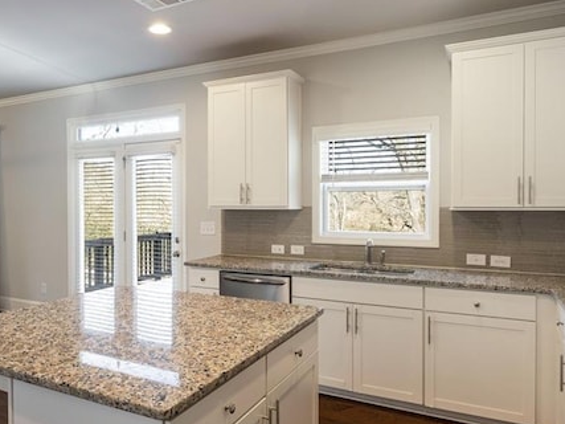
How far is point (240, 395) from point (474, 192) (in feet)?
7.89

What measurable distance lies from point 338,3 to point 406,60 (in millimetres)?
857

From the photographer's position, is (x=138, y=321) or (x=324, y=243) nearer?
(x=138, y=321)

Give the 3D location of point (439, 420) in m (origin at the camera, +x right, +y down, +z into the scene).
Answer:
(1.02, 1.38, 3.17)

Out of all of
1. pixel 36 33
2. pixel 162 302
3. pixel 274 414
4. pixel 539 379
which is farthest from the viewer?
pixel 36 33

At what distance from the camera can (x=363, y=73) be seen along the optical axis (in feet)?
12.9

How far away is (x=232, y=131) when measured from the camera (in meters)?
3.96

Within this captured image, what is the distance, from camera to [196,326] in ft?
6.06

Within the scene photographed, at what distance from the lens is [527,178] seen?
3.17 metres

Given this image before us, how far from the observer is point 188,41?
3835mm

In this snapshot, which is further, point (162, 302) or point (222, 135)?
point (222, 135)

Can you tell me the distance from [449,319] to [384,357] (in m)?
0.51

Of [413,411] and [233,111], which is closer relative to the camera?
[413,411]

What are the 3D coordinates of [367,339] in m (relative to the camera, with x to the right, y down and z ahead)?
(0.58, 0.89, 3.29)

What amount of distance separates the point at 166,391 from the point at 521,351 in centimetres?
249

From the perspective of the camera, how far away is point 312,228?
4.11m

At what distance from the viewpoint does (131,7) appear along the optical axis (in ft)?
10.3

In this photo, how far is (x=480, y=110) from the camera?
10.7 ft

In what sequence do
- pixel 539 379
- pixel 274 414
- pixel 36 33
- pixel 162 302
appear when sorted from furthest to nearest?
pixel 36 33 > pixel 539 379 > pixel 162 302 > pixel 274 414

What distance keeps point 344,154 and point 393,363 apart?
5.73 ft

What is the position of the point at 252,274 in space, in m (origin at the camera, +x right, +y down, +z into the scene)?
(-0.25, 0.49, 3.57)

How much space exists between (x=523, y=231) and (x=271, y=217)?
196 cm

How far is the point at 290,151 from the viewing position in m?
3.86
